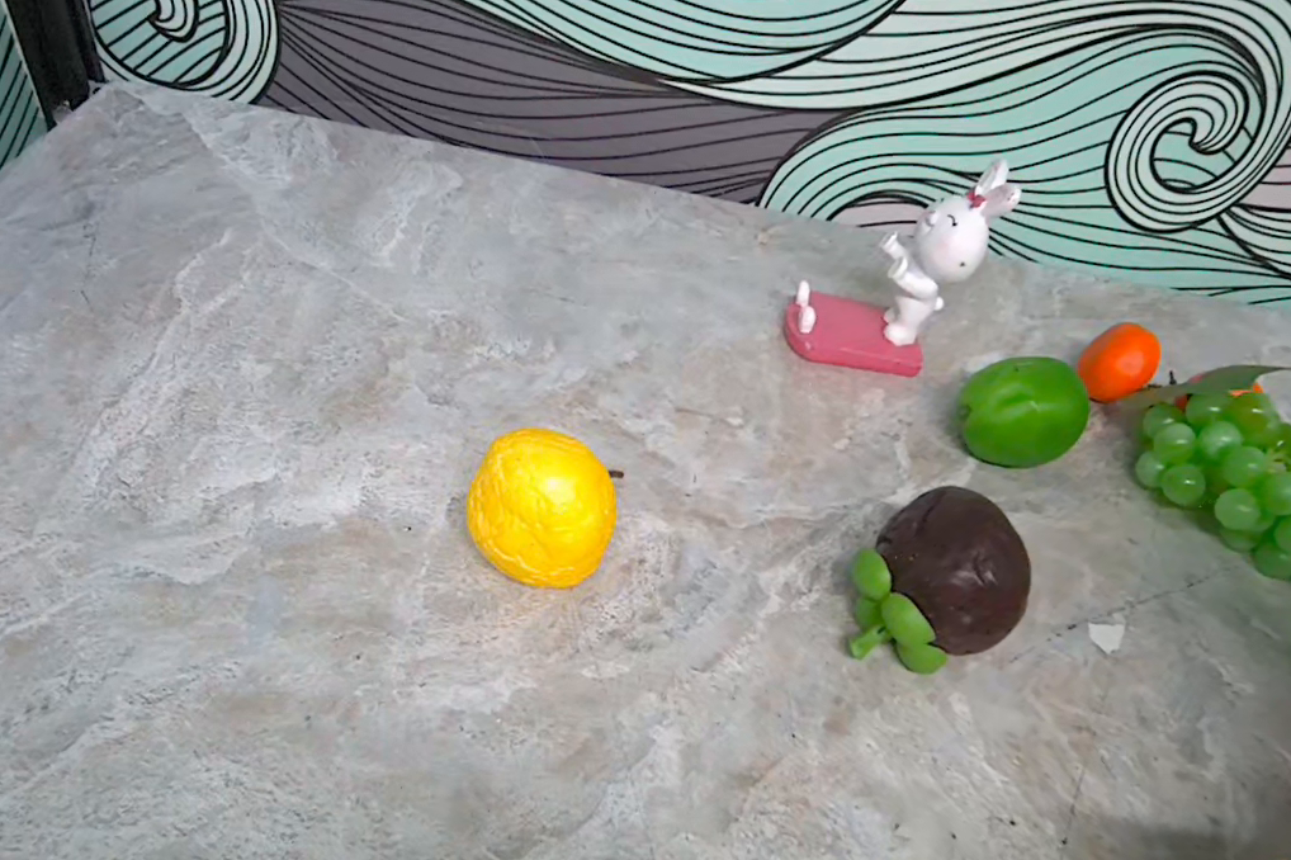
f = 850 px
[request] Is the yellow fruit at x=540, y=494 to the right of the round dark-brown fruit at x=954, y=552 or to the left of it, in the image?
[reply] Left
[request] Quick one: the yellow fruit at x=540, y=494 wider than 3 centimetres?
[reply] Yes
